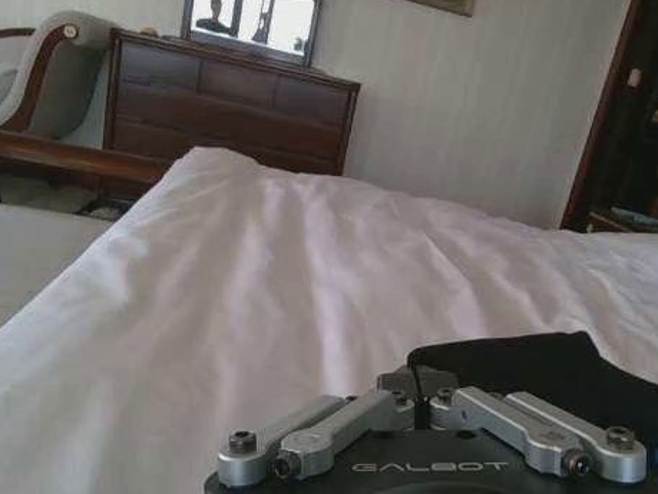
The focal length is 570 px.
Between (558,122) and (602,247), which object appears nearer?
(602,247)

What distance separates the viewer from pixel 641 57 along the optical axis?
10.514 ft

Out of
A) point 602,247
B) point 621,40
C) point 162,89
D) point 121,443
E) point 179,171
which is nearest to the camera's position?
point 121,443

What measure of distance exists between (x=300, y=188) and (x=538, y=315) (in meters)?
0.61

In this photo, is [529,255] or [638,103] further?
[638,103]

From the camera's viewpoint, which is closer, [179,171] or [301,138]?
[179,171]

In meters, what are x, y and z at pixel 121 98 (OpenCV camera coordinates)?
(-0.959, -0.693, 2.731)

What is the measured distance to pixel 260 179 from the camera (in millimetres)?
1228

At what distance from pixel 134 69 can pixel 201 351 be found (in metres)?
2.54

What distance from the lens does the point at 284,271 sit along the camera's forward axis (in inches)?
27.25

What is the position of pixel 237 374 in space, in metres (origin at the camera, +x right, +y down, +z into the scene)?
(-0.070, 0.098, 0.442)

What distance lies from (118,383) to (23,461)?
8.8 cm

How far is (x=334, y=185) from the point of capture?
128.8cm

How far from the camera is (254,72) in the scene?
9.029 ft

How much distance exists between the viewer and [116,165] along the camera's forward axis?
4.512 ft

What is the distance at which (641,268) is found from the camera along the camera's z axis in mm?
1256

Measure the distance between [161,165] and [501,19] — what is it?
258.1 cm

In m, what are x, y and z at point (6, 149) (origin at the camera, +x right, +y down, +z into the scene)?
(-0.721, -0.219, 1.341)

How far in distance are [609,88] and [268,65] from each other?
2.06 meters

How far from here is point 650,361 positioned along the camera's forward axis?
64.0 centimetres

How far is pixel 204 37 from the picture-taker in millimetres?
3102

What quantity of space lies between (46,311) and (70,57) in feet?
8.10

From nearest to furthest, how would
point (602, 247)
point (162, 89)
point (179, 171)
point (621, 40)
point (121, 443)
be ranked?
point (121, 443), point (179, 171), point (602, 247), point (162, 89), point (621, 40)
